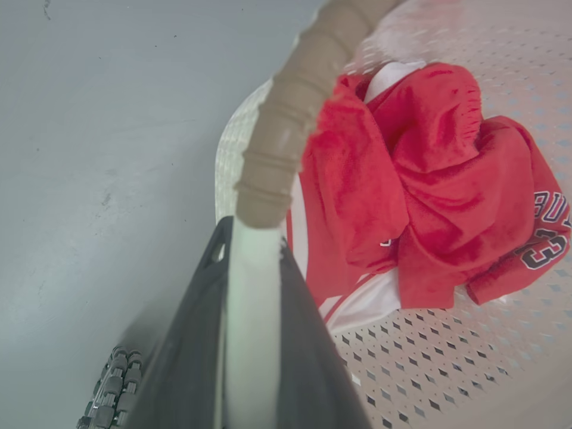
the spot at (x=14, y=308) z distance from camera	15.0in.
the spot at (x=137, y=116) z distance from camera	15.8in.
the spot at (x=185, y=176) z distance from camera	17.4in.
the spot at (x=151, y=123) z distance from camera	16.1in.
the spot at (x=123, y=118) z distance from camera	15.5in.
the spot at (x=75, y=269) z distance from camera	15.8in.
